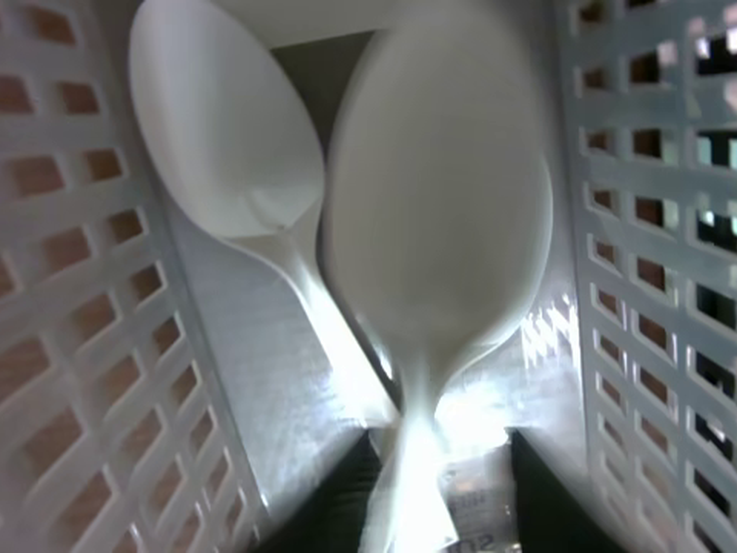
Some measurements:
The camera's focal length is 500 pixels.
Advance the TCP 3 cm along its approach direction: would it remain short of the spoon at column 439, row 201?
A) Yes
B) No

A

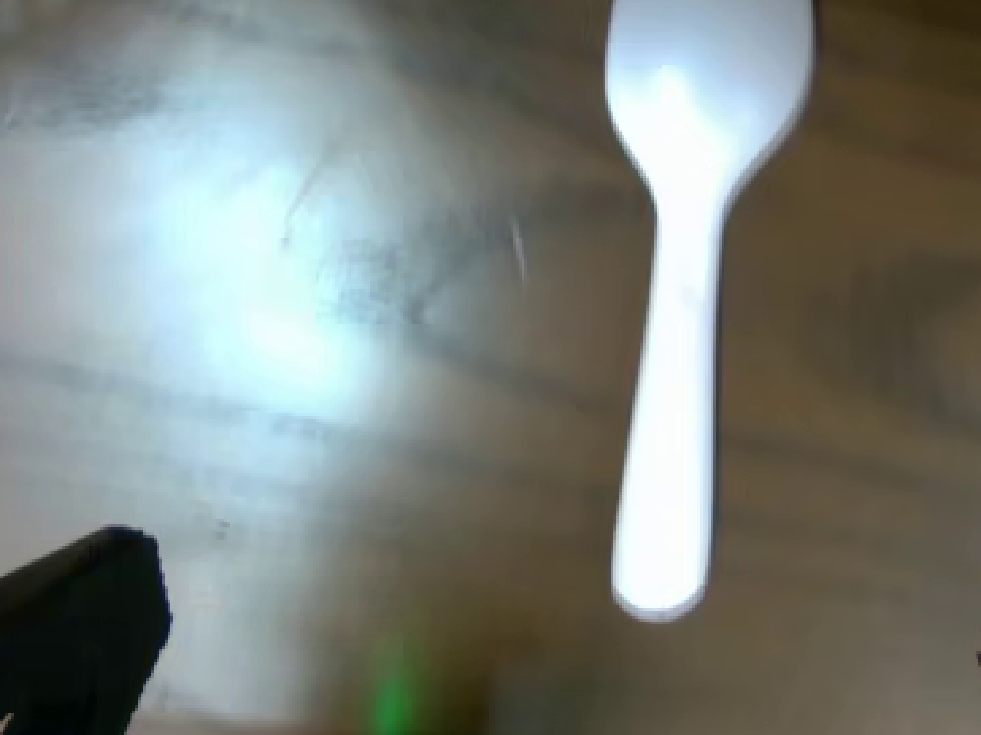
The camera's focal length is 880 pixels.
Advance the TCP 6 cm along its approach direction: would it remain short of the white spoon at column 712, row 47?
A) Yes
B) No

A

